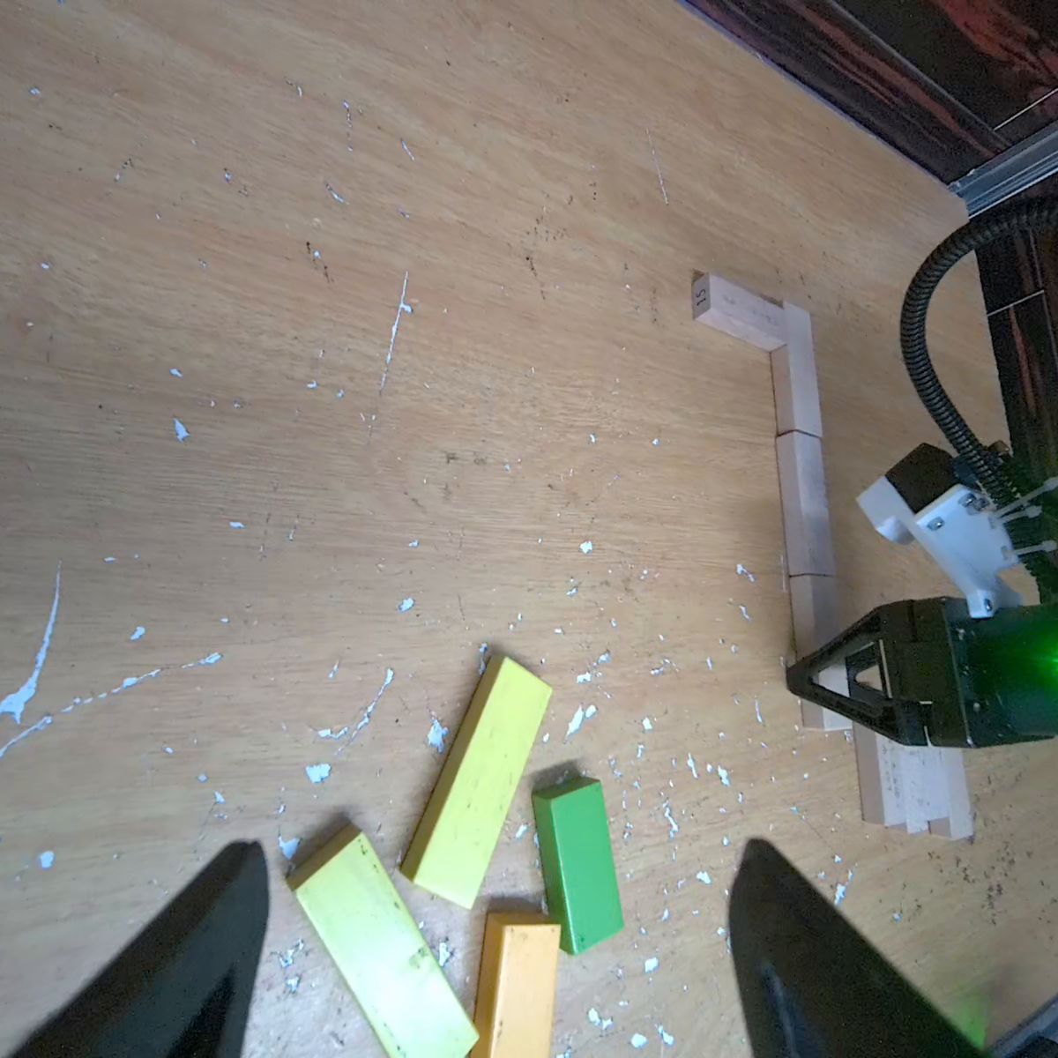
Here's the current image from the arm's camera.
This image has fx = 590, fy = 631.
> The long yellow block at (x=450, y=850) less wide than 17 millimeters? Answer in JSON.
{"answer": false}
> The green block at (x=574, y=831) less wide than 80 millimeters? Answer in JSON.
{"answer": true}
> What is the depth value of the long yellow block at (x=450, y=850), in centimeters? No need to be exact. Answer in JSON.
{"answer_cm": 23}
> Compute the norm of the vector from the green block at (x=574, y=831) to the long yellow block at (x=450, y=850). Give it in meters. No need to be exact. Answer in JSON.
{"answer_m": 0.06}
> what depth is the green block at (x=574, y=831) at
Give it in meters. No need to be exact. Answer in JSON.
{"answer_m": 0.26}
